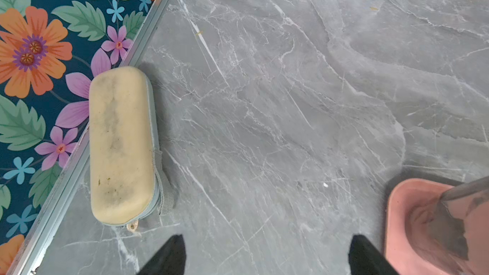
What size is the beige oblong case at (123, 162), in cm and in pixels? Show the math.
Real size ≈ 17.4 cm
Edges: (106, 71), (135, 220)
Size in pixels = √((135 - 106)² + (220 - 71)²) = 152 px
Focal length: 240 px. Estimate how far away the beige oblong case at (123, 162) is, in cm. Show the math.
Distance from the camera = focal length · real size / size in pixels = 240 · 17.4 / 152 = 27.5 cm
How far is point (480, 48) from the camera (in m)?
0.332
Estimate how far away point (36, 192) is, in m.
0.334
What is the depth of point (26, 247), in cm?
30.7
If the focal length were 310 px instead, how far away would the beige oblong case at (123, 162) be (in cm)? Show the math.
Distance from the camera = focal length · real size / size in pixels = 310 · 17.4 / 152 = 35.5 cm
